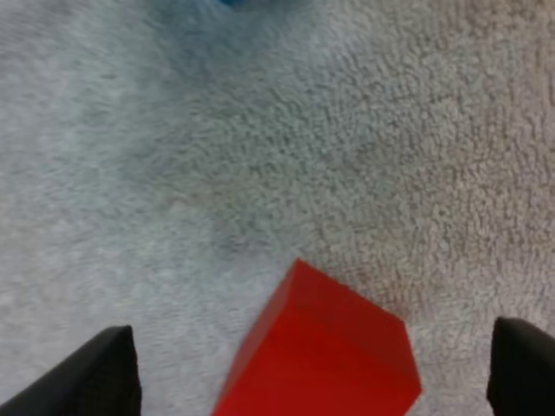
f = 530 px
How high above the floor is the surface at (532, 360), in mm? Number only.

72

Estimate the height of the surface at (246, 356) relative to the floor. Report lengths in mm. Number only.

35

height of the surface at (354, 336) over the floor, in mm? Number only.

32

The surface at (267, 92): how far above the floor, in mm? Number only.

0

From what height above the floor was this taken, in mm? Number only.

155

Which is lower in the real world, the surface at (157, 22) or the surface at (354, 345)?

surface at (157, 22)

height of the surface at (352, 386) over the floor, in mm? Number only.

40

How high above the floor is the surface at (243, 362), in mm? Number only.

36

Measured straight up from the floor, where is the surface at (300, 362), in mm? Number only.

39

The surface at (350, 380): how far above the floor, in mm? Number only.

40

